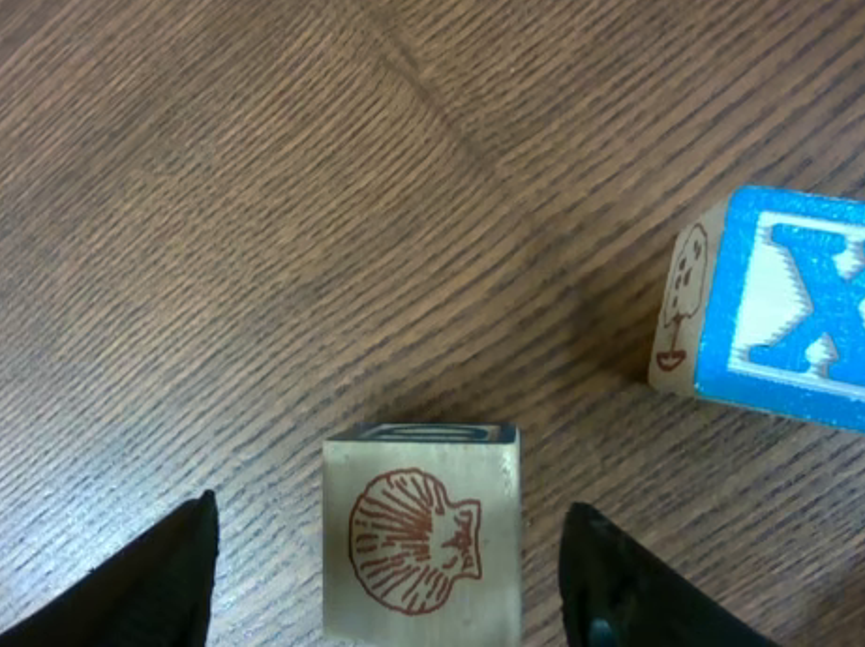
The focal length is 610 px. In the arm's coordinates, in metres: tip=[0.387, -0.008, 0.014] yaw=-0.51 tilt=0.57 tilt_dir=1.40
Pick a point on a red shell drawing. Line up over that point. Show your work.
Red shell drawing: pixel (417, 537)
Going straight down, the gripper lands at: (387, 531)
Error right in the image ≈ 0.006 m
Error up in the image ≈ 0.001 m
Image right, in the arm's axes = (cos(yaw), sin(yaw)) = (cos(-0.51), sin(-0.51)) = (0.873, -0.488)
Image up, in the arm's axes = (-sin(yaw), cos(yaw)) = (0.488, 0.873)
Move = error right × image right + error up × image up = 0.006 × (0.873, -0.488) + 0.001 × (0.488, 0.873) = (0.006, -0.002) m
Target = tip + move = (0.387, -0.008) + (0.006, -0.002) = (0.393, -0.010) m
Distance to move = √(0.006² + (-0.002)²) = 0.006 m
Lined up already (within 0.02 m)? 0.006 < 0.02, so yes
